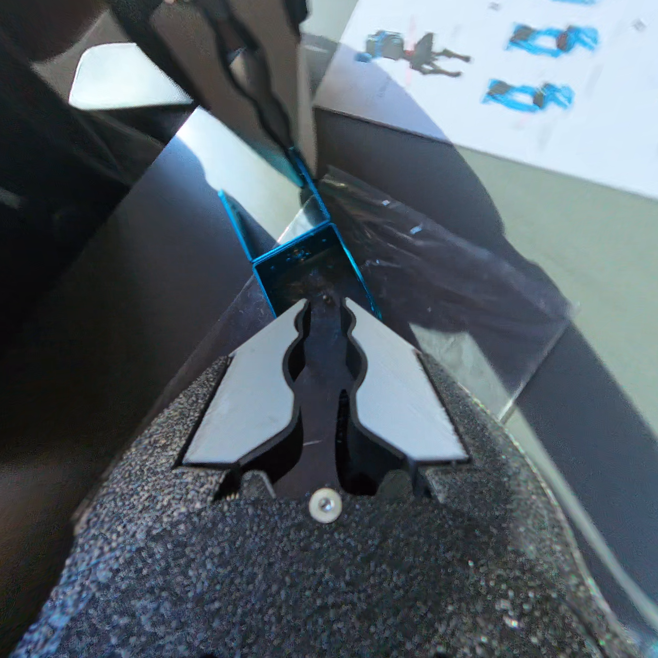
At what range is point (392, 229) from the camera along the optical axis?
7.13 inches

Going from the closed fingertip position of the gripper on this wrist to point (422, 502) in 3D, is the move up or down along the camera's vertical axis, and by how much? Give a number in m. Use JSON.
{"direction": "down", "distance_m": 0.048}

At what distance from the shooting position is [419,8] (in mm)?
198

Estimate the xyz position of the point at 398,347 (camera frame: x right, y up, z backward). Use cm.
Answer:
(2.4, -0.6, -9.8)

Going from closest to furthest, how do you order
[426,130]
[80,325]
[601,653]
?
[601,653], [426,130], [80,325]

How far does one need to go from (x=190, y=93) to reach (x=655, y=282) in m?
0.274

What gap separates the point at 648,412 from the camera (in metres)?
0.145

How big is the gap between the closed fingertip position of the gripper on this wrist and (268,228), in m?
0.083

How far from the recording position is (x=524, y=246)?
0.166m

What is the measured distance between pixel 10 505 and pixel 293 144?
31.7cm

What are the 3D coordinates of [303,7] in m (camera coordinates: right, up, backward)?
(-0.013, 0.159, -0.136)

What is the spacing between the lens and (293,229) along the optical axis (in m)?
0.193

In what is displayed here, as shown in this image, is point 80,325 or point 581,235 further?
point 80,325

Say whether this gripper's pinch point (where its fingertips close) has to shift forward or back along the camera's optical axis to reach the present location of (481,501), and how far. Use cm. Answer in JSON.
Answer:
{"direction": "back", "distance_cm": 9.7}

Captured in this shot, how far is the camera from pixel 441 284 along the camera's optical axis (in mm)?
171

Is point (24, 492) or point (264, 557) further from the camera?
point (24, 492)

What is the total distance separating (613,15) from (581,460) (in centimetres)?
26.9

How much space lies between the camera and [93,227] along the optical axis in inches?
8.65

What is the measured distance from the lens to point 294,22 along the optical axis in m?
0.137

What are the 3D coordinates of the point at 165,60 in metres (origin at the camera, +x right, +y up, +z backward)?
(-0.084, 0.137, -0.141)

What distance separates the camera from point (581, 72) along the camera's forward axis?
172 millimetres

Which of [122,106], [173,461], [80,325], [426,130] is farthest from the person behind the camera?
[122,106]

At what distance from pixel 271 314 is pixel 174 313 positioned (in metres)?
0.073

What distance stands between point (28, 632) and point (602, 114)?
491 millimetres

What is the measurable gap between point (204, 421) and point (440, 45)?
0.899 ft

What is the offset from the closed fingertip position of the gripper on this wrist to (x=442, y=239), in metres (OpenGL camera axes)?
(0.073, 0.042, -0.023)

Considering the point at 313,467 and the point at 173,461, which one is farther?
the point at 313,467
